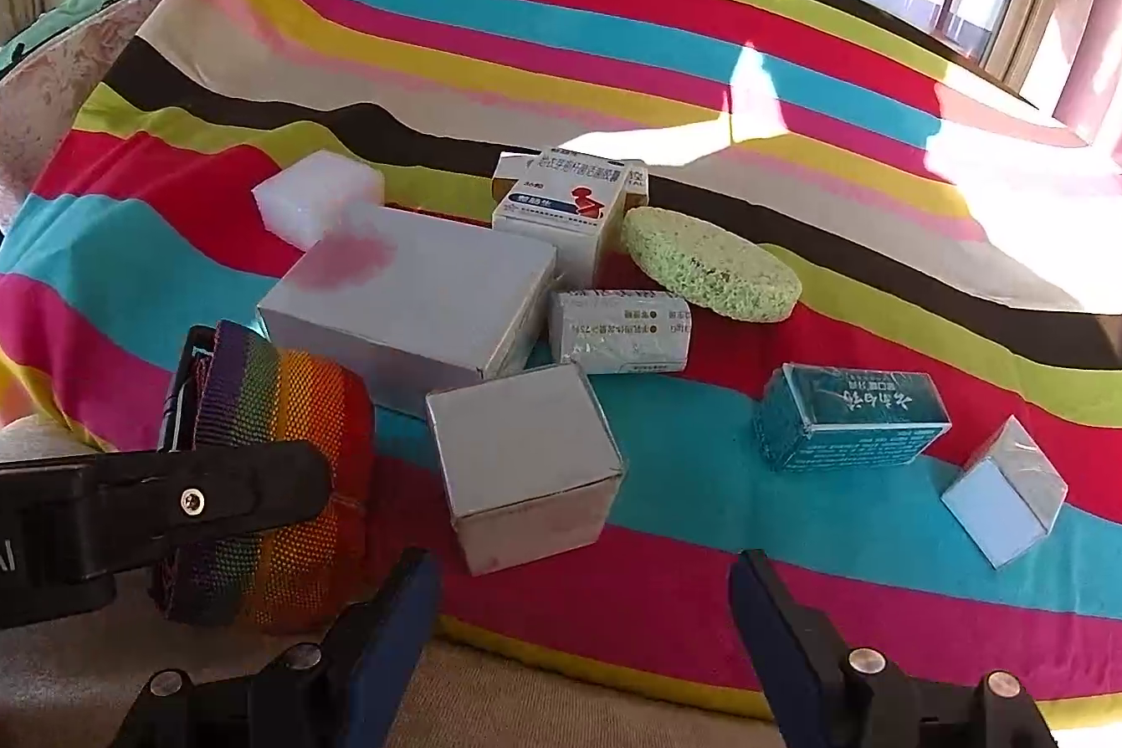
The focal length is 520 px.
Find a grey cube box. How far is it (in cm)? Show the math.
Location: (525, 473)
Edges: (445, 488), (615, 444)
Size in pixels = √((615 - 445)² + (488 - 444)²) = 176 px
True size ≈ 4.0 cm
Depth = focal length · true size / size in pixels = 520 · 4.0 / 176 = 11.8 cm
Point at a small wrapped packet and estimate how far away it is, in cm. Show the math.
Location: (620, 333)
Edges: (549, 333), (690, 330)
Size in pixels = √((690 - 549)² + (333 - 330)²) = 141 px
True size ≈ 4.7 cm
Depth = focal length · true size / size in pixels = 520 · 4.7 / 141 = 17.3 cm
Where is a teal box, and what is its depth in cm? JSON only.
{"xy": [851, 415], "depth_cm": 14.9}
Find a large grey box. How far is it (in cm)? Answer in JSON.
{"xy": [416, 299], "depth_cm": 15.2}
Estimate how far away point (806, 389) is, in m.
0.153
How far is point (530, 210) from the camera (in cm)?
17.7
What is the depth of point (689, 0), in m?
0.359
